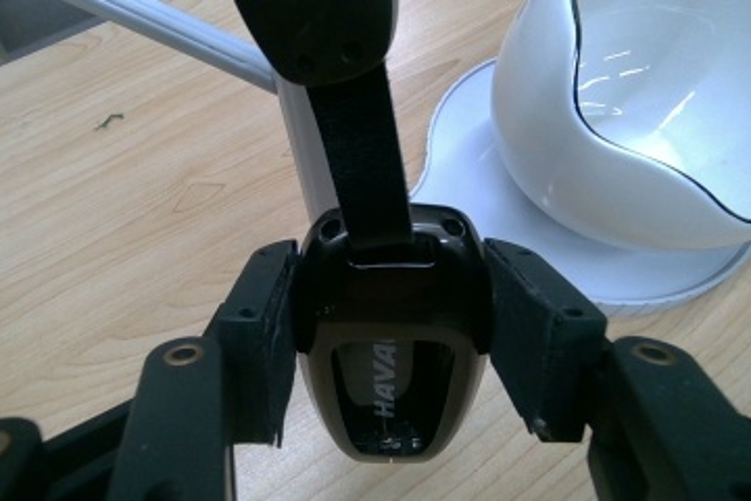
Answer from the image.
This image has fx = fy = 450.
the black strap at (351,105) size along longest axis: 3 centimetres
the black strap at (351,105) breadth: 1 centimetre
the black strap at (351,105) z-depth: 7 centimetres
